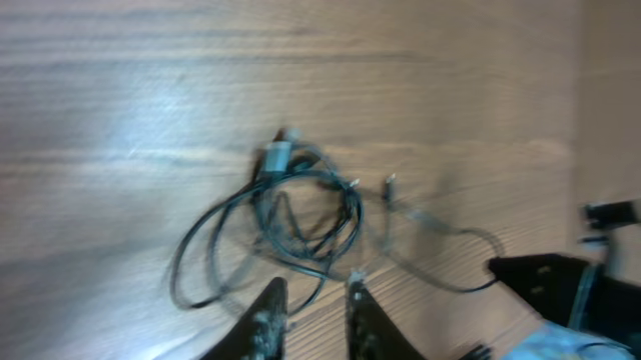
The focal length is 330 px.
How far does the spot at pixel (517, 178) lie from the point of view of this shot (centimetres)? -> Around 62.6 centimetres.
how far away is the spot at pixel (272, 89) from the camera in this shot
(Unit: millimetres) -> It's about 318 millimetres away.
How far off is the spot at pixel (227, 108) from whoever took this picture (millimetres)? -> Close to 293 millimetres.
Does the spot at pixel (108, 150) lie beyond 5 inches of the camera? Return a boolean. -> True
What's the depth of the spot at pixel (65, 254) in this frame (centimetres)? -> The spot at pixel (65, 254) sits about 23.2 centimetres away.
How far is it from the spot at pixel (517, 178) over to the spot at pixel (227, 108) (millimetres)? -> They're about 574 millimetres apart.
